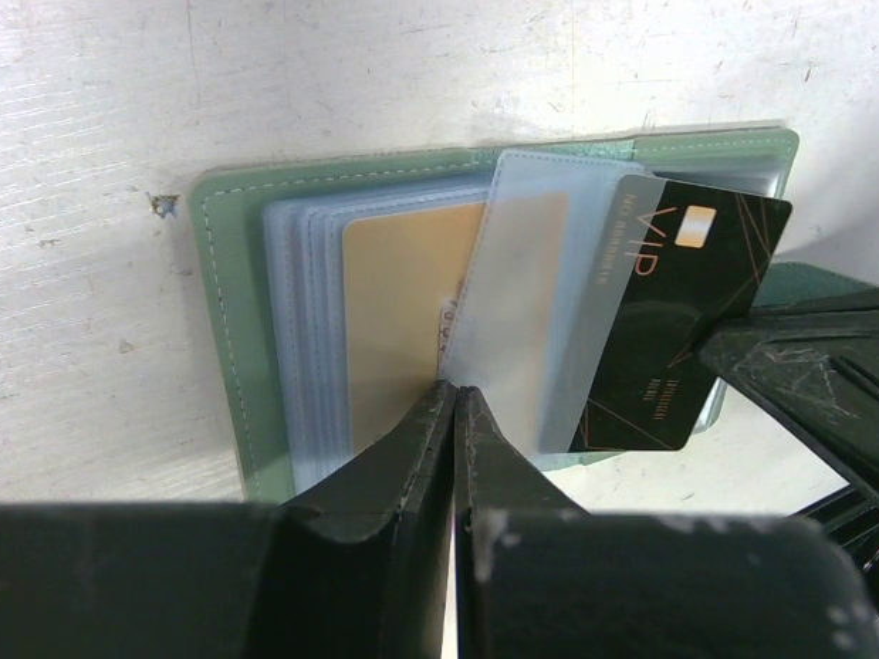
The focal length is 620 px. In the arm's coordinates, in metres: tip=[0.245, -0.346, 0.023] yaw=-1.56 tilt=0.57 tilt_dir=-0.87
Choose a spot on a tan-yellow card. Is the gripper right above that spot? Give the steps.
Tan-yellow card: at (395, 311)
Spot straight below the gripper: (438, 374)
Gap right in the image: about -0.011 m
Gap up in the image: about 0.021 m
Image right, in the arm's axes = (cos(yaw), sin(yaw)) = (cos(-1.56), sin(-1.56)) = (0.011, -1.000)
Image up, in the arm's axes = (-sin(yaw), cos(yaw)) = (1.000, 0.011)
Move = gap right * image right + gap up * image up = -0.011 * (0.011, -1.000) + 0.021 * (1.000, 0.011) = (0.021, 0.011) m
Goal = tip + move = (0.245, -0.346) + (0.021, 0.011) = (0.266, -0.335) m
Length of the move = sqrt(0.021^2 + 0.011^2) = 0.024 m
Lined up (within 0.02 m)? 0.024 >= 0.02, so no
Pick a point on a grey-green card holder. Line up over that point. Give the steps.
Grey-green card holder: at (226, 318)
Spot straight below the gripper: (438, 374)
Gap right in the image: about -0.047 m
Gap up in the image: about 0.026 m
Image right, in the arm's axes = (cos(yaw), sin(yaw)) = (cos(-1.56), sin(-1.56)) = (0.011, -1.000)
Image up, in the arm's axes = (-sin(yaw), cos(yaw)) = (1.000, 0.011)
Move = gap right * image right + gap up * image up = -0.047 * (0.011, -1.000) + 0.026 * (1.000, 0.011) = (0.025, 0.047) m
Goal = tip + move = (0.245, -0.346) + (0.025, 0.047) = (0.270, -0.299) m
Length of the move = sqrt(0.025^2 + 0.047^2) = 0.053 m
Lined up before moving (within 0.02 m)? 0.053 >= 0.02, so no
